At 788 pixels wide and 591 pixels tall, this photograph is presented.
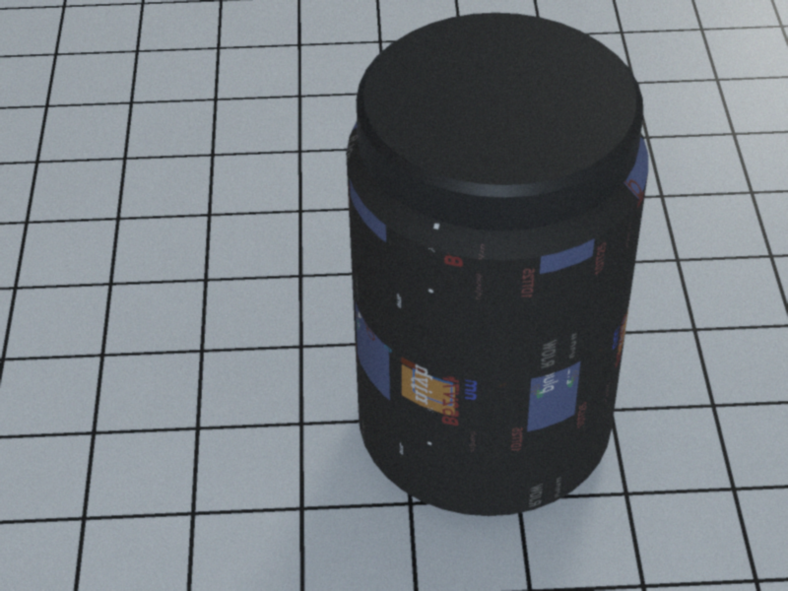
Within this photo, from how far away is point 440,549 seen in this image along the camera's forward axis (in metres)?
0.45

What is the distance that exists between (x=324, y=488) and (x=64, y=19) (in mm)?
267

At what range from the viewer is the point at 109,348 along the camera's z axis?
1.670 feet

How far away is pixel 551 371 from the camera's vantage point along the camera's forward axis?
0.41m

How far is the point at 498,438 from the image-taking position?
426 mm

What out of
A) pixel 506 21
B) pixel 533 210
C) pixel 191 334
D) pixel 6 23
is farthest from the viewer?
pixel 6 23

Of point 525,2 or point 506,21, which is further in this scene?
point 525,2

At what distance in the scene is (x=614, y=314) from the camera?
1.356 ft

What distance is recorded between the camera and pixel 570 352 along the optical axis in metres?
0.41

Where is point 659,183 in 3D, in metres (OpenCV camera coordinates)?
(0.097, -0.041, 0.561)

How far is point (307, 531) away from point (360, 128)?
5.30 inches

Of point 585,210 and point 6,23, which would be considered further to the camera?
point 6,23

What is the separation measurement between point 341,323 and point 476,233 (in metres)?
0.15

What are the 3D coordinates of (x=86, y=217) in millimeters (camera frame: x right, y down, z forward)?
(-111, -28, 553)

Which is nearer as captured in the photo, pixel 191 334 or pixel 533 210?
pixel 533 210

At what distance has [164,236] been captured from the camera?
54.5cm

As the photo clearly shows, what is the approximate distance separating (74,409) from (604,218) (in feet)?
0.65

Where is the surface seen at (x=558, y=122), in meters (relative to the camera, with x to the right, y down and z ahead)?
(0.041, -0.043, 0.380)

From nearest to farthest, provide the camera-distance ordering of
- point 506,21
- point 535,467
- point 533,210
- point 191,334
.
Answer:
point 533,210 < point 506,21 < point 535,467 < point 191,334

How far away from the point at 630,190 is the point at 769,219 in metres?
0.17

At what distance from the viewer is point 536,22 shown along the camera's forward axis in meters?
0.41

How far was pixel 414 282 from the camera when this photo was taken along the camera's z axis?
0.39 metres

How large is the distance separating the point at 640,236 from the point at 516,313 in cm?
16.4
